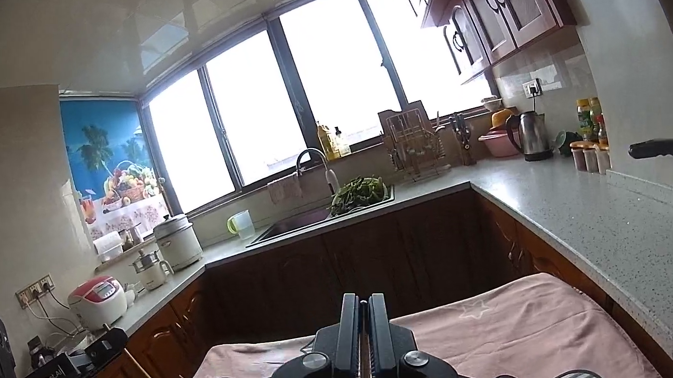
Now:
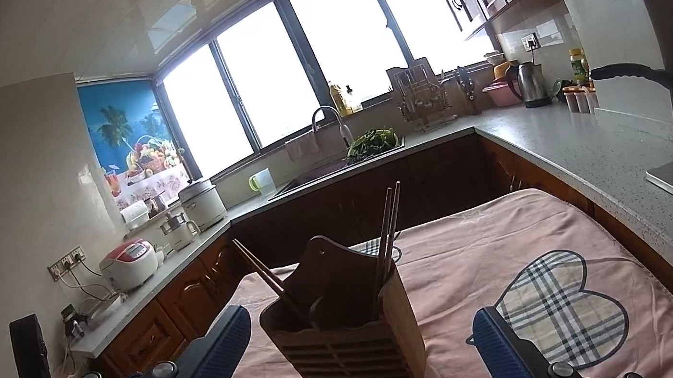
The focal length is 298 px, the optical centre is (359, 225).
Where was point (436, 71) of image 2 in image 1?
[431, 116]
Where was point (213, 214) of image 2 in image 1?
[189, 255]
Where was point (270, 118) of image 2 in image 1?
[255, 153]
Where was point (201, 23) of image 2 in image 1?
[192, 47]
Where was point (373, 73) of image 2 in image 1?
[362, 114]
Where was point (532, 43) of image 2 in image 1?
[534, 90]
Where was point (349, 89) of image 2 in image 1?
[337, 130]
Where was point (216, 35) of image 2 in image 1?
[206, 61]
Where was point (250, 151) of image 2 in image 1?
[231, 189]
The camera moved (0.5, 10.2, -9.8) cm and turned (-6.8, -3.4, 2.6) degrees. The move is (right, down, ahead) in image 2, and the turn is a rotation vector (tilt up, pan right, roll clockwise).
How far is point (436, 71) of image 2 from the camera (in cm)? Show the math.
Match in image 1: (431, 116)
Lens distortion: too large to triangulate
Depth ≈ 180.0 cm
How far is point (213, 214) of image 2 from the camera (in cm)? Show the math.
Match in image 1: (189, 255)
Lens distortion: too large to triangulate
Depth ≈ 173.5 cm
